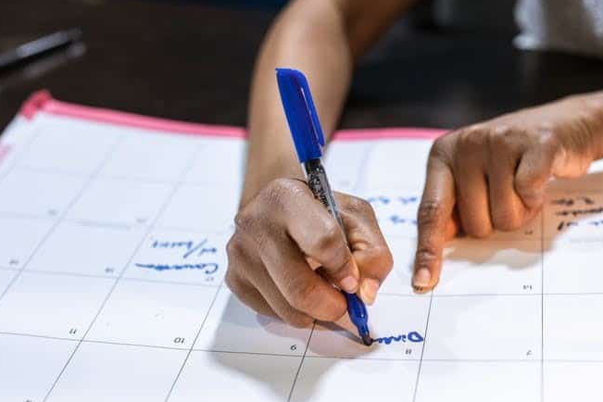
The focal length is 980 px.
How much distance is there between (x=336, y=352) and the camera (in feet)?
1.91

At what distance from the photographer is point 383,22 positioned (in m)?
0.99

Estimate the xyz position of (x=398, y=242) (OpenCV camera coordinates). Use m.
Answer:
(0.07, 0.03, 0.68)

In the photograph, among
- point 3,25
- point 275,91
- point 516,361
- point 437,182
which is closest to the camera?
point 516,361

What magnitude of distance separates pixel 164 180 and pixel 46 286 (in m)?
0.15

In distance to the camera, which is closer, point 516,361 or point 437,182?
point 516,361

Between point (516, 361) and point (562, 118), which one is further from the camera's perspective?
point (562, 118)

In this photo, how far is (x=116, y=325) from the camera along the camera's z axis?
623mm

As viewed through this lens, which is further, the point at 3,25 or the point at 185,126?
the point at 3,25

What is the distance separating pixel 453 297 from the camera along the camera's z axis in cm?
62

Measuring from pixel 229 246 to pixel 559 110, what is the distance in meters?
0.28

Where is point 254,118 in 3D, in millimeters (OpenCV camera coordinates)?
(-39, -69, 823)

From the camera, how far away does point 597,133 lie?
28.4 inches

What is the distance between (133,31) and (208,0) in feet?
4.17

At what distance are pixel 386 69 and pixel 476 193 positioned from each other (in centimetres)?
32

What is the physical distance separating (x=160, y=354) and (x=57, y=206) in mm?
215

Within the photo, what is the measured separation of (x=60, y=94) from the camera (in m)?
0.96

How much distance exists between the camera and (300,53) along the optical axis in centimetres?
88

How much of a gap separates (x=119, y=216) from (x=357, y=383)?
0.88ft

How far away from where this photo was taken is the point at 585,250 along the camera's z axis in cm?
64

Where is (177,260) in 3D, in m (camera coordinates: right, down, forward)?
(-0.09, 0.04, 0.69)

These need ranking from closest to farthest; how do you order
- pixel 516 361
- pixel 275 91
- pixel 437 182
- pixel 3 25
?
1. pixel 516 361
2. pixel 437 182
3. pixel 275 91
4. pixel 3 25

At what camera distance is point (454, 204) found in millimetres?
686
